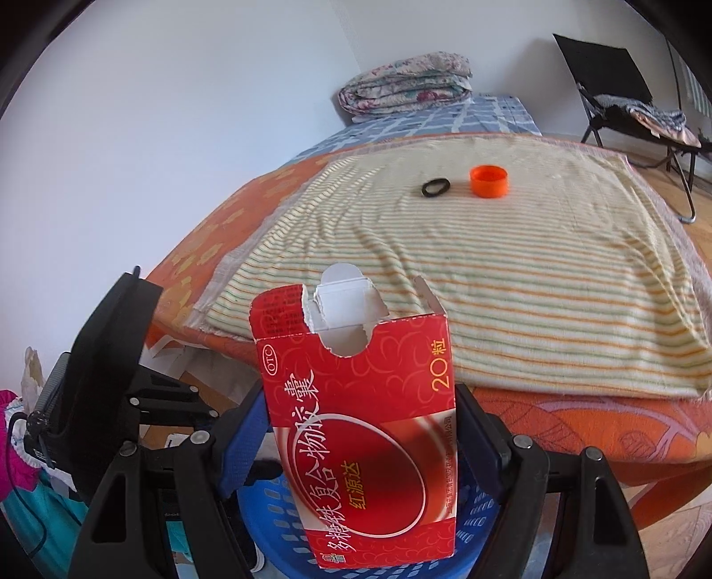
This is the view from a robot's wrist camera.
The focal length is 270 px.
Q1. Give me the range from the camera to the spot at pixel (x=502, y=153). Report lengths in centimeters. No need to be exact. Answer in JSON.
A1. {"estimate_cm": 35}

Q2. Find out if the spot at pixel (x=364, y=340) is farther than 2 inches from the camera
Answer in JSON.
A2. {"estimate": true}

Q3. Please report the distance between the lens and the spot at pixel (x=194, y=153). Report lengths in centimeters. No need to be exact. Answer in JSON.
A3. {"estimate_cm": 71}

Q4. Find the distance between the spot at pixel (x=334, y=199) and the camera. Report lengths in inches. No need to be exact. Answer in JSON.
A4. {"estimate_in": 15}

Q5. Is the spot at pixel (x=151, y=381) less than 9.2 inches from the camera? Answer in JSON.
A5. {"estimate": true}

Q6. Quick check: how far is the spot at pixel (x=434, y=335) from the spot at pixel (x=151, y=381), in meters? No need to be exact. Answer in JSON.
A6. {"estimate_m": 0.20}

